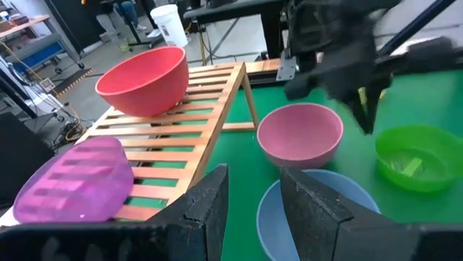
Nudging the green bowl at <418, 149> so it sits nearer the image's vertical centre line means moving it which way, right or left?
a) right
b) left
b

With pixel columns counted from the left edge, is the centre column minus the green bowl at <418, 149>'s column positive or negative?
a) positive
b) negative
b

